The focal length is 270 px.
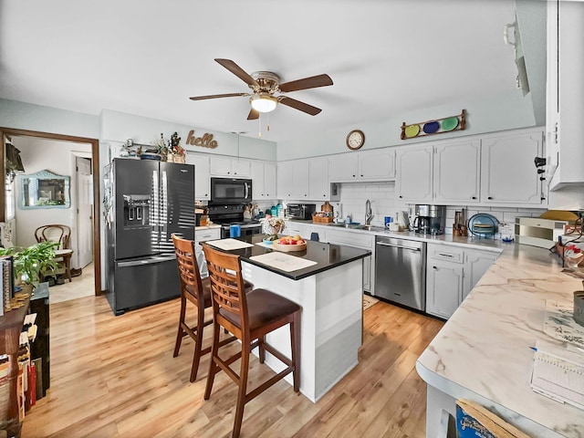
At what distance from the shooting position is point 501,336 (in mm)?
964

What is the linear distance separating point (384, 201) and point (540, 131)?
6.15 ft

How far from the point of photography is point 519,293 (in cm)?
140

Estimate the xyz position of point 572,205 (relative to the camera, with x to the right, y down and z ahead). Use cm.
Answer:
(98, -5, 93)

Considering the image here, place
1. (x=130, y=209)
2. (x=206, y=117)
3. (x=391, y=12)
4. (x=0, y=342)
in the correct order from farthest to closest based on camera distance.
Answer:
(x=206, y=117) → (x=130, y=209) → (x=391, y=12) → (x=0, y=342)

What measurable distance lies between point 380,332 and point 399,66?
253cm

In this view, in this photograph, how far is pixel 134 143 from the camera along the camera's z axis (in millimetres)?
3678

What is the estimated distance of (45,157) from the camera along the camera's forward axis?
15.3 ft

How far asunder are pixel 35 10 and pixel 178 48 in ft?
2.67

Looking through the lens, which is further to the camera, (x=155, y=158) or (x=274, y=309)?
(x=155, y=158)

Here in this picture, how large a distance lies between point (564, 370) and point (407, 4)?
73.4 inches

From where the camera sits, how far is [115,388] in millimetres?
1950

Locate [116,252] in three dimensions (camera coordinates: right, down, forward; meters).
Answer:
(-2.08, 0.39, 3.14)

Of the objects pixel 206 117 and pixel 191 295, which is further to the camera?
pixel 206 117

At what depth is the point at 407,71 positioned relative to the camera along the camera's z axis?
7.81 ft

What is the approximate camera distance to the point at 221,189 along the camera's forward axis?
4.55 m

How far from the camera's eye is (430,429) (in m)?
0.81

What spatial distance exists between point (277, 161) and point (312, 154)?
3.16ft

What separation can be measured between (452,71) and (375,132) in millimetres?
1556

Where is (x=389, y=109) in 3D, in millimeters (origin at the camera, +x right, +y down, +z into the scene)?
(1234, -1397, 3371)

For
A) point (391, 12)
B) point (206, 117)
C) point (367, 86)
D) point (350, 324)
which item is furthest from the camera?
point (206, 117)

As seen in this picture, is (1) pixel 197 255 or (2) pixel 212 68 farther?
(1) pixel 197 255

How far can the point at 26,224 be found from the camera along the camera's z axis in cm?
449
